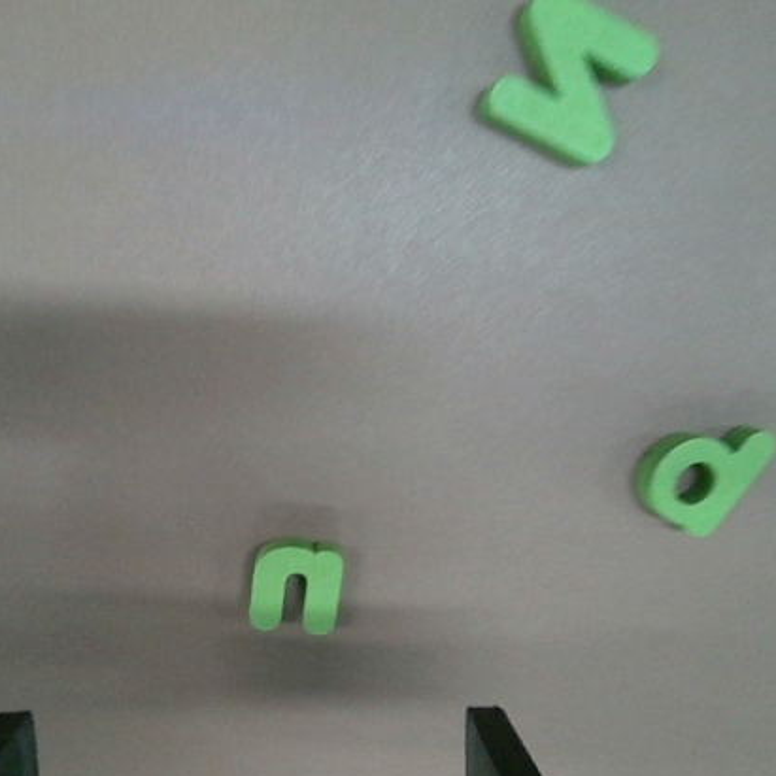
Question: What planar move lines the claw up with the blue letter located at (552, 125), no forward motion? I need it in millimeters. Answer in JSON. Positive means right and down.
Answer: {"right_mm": null, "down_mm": null}

